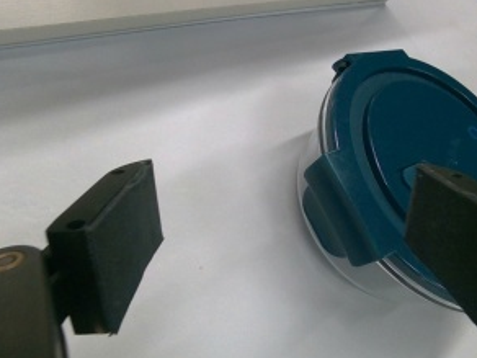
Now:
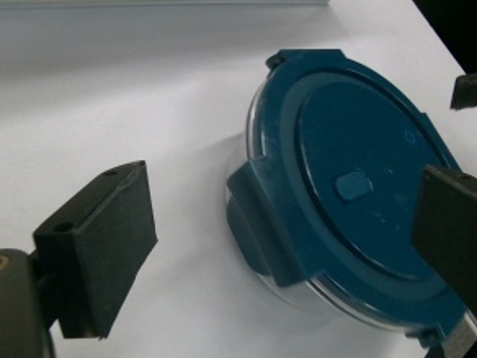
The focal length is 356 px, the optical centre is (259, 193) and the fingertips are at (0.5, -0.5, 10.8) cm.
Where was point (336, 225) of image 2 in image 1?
[405, 211]
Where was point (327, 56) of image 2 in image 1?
[390, 57]
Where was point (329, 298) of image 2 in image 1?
[400, 277]
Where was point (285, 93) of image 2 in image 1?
[353, 93]
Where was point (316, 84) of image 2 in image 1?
[380, 83]
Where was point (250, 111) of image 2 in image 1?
[322, 110]
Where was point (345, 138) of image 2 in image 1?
[410, 132]
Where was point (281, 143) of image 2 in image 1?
[352, 138]
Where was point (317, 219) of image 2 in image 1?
[387, 206]
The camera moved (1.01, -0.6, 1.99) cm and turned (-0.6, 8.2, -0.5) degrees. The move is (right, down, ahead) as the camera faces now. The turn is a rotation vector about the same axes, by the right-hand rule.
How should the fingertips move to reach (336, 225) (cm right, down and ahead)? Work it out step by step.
In image 1: (405, 211)
Lens distortion: small
With the camera's turn undone = (405, 211) rotated by (0.6, -8.2, 0.5) degrees = (348, 208)
Disparity in y = 208 - 225 = -17 px
Pixels from centre = 208 - 193 = 15 px
Depth = (focal length * move down - pixels from centre * move ahead) / disparity = (356 * (-0.6) - 15 * 1.99) / (-17) = (-213.6 - 29.85) / (-17) = -243.45 / (-17) = 14.3 cm
Right of the camera = (x - centre x) * depth / focal length = (336 - 259) * 14.3 / 356 = 3.1 cm
Down from the camera = (y - centre y) * depth / focal length = (225 - 193) * 14.3 / 356 = 1.3 cm
From the fingertips = (right, down, depth) - fingertips = (3.1, 1.3, 14.3) - (0.5, -0.5, 10.8) = (2.6, 1.8, 3.5) cm
If I closed now, would that point be between the fingertips? no
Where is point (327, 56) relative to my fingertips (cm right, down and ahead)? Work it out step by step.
In image 1: (390, 57)
Lens distortion: small
With the camera's turn undone = (390, 57) rotated by (0.6, -8.2, 0.5) degrees = (336, 59)
Disparity in x = 336 - 327 = 9 px, too small to triangulate
Depth: about 19.3 cm
Right of the camera = (x - centre x) * depth / focal length = (327 - 259) * 19.3 / 356 = 3.7 cm
Down from the camera = (y - centre y) * depth / focal length = (56 - 193) * 19.3 / 356 = -7.4 cm
From the fingertips = (right, down, depth) - fingertips = (3.7, -7.4, 19.3) - (0.5, -0.5, 10.8) = (3.2, -6.9, 8.5) cm
If I closed now, would that point be between the fingertips? no
